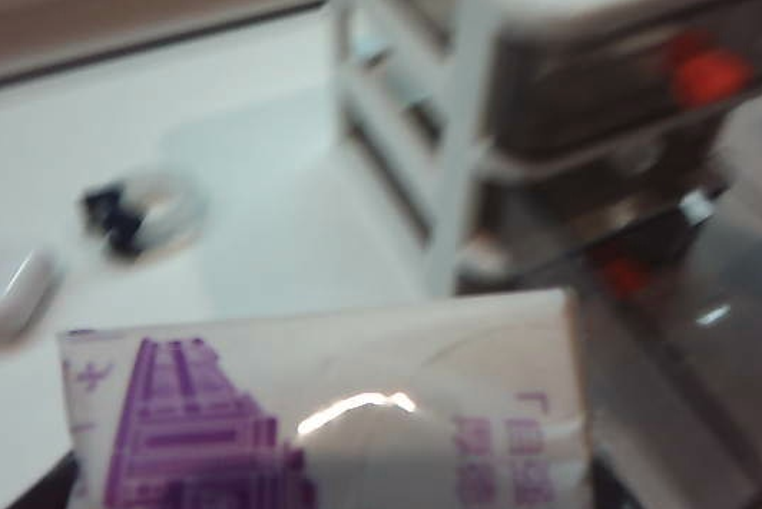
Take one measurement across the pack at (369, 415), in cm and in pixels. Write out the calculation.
Real span: about 6.6 cm
Edge pixels: (71, 428), (583, 406)
Span in the image = sqrt((583 - 71)^2 + (428 - 406)^2) = 512 px
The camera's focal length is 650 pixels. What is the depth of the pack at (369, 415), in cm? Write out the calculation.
Depth = focal length * real span / span in the image = 650 * 6.6 / 512 = 8.4 cm
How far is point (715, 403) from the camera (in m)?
0.265
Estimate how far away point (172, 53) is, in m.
0.435
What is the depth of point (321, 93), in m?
0.408
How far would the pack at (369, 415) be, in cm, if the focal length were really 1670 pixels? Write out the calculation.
Depth = focal length * real span / span in the image = 1670 * 6.6 / 512 = 21.5 cm
